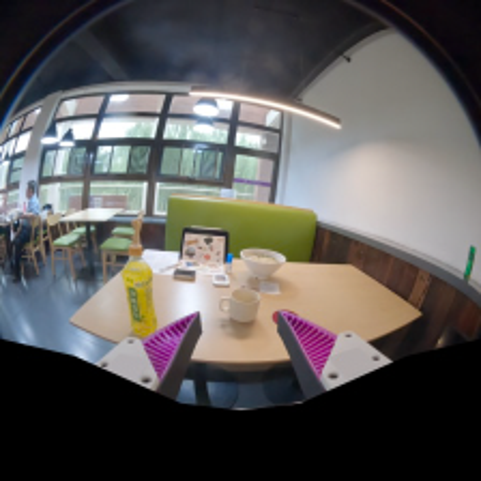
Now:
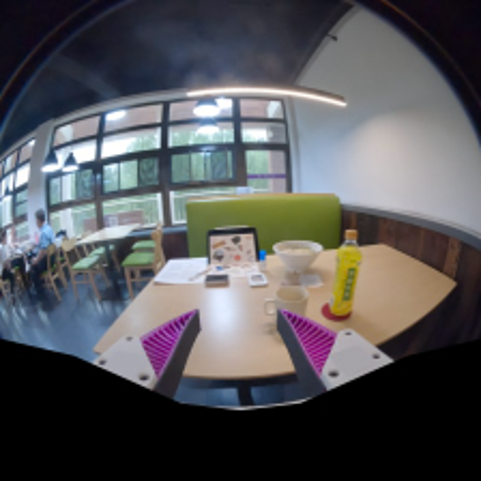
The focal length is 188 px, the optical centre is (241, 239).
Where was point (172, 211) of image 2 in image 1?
[156, 202]
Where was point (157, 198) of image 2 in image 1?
[143, 187]
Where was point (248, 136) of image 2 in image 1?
[241, 140]
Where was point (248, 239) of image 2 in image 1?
[219, 241]
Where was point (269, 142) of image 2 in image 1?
[261, 150]
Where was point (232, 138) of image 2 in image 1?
[226, 140]
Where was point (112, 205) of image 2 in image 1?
[99, 186]
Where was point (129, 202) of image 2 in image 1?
[116, 186]
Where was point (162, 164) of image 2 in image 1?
[153, 154]
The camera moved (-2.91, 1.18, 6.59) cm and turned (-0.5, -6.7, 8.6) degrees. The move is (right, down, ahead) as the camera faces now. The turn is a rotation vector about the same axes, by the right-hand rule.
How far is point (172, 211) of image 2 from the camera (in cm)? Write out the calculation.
In image 1: (156, 202)
Lens distortion: too large to triangulate
Estimated depth: about 309.2 cm
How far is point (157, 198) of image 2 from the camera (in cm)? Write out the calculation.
In image 1: (143, 187)
Lens distortion: too large to triangulate
Estimated depth: about 292.7 cm
